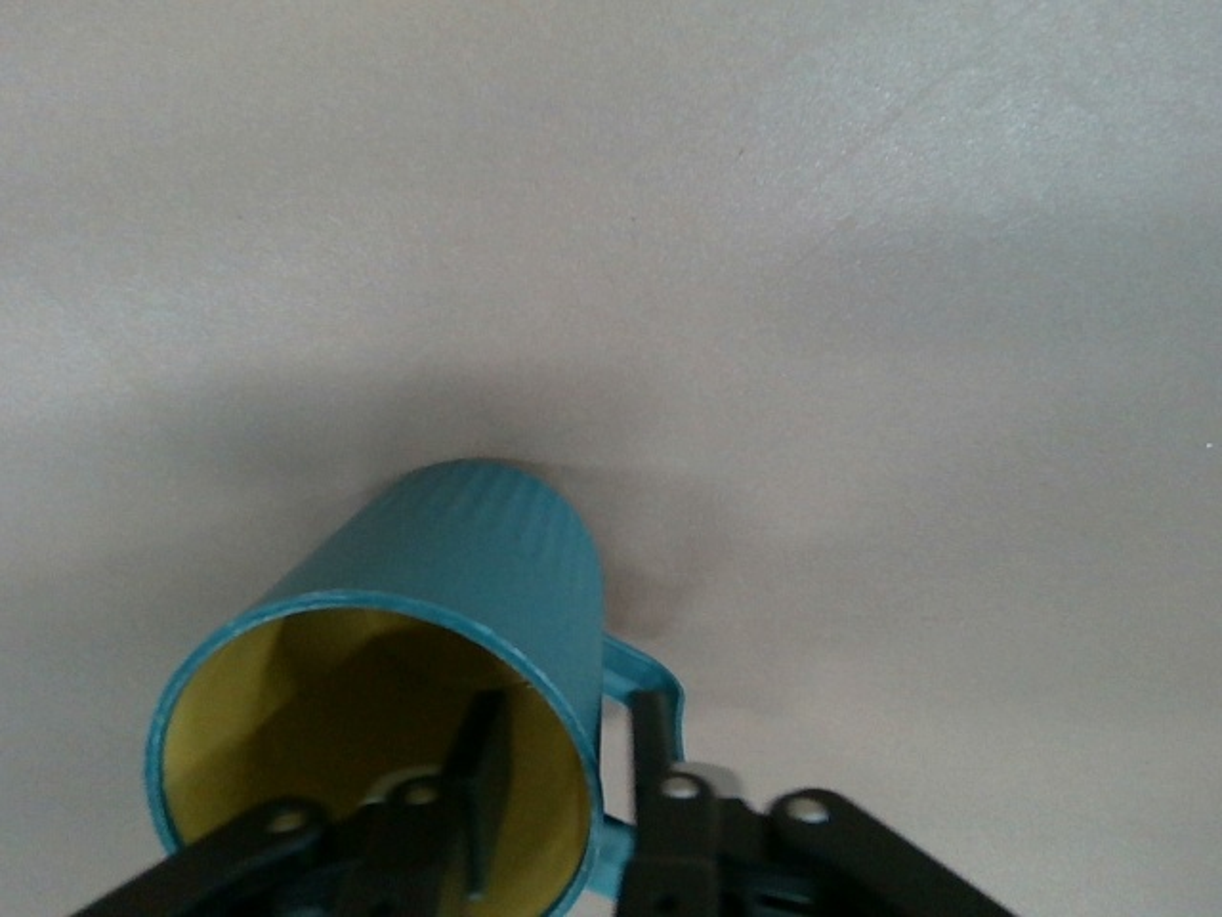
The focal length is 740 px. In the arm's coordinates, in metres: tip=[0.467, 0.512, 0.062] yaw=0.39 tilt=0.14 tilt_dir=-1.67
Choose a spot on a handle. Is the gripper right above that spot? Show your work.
Handle: pixel (631, 669)
Spot straight below the gripper: (590, 616)
Offset right in the image ≈ 0.013 m
Offset up in the image ≈ -0.004 m
Image right, in the arm's axes = (cos(yaw), sin(yaw)) = (cos(0.39), sin(0.39)) = (0.925, 0.380)
Image up, in the arm's axes = (-sin(yaw), cos(yaw)) = (-0.380, 0.925)
Move = offset right × image right + offset up × image up = 0.013 × (0.925, 0.380) + (-0.004) × (-0.380, 0.925) = (0.014, 0.001) m
Target = tip + move = (0.467, 0.512) + (0.014, 0.001) = (0.481, 0.513) m
Distance to move = √(0.014² + 0.001²) = 0.014 m
Lined up (within 0.02 m)? 0.014 < 0.02, so yes
